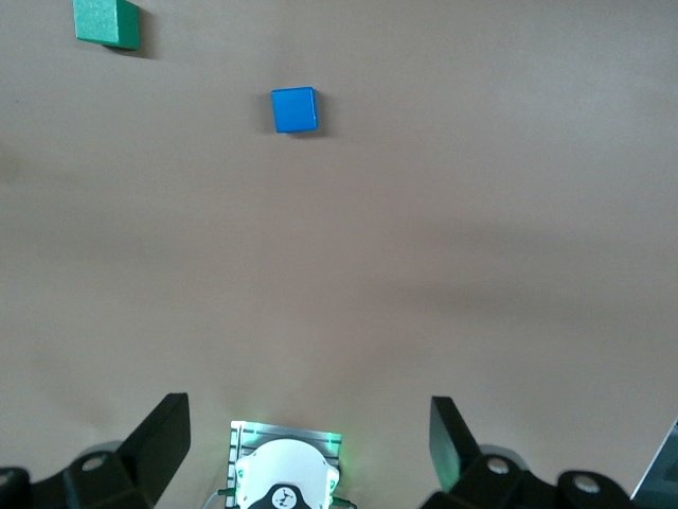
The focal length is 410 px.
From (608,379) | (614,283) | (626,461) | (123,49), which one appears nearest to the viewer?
(123,49)

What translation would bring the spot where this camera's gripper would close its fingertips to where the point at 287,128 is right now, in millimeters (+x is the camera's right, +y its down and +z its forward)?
(-54, -213, 331)

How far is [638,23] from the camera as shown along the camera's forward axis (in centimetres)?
50.5

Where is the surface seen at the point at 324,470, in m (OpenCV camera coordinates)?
(-0.030, 0.376, 0.716)

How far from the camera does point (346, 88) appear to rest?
1.737 ft

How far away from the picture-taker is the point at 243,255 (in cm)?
60.6

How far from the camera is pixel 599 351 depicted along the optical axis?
2.191 feet

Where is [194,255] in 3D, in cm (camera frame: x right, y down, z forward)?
(-21.8, -0.2, 60.6)

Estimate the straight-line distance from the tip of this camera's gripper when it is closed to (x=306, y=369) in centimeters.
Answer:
53.0

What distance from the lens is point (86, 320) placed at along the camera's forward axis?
0.64 m

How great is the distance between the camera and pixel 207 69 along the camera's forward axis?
51.9 centimetres

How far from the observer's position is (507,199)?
581 millimetres

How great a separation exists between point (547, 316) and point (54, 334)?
30.88 inches

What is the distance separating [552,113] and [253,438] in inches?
27.51

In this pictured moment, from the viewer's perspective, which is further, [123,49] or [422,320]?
[422,320]

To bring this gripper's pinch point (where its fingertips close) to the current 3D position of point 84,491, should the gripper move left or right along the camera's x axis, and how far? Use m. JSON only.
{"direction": "left", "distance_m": 0.050}

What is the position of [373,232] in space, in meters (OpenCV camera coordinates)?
(0.046, -0.034, 0.596)

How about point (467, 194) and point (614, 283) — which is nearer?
point (467, 194)

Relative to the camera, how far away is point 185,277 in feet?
2.03

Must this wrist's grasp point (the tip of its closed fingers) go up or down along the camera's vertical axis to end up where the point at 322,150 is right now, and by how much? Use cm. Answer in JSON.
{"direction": "up", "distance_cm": 20.3}

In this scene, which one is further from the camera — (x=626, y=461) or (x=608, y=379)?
(x=626, y=461)

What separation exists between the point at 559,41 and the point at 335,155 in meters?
0.32

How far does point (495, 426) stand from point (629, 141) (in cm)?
50.1

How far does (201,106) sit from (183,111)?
1.00 inches

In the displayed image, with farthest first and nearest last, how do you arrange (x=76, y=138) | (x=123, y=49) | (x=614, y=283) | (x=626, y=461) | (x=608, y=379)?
(x=626, y=461), (x=608, y=379), (x=614, y=283), (x=76, y=138), (x=123, y=49)

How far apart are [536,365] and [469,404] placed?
0.13m

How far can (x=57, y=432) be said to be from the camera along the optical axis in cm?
71.7
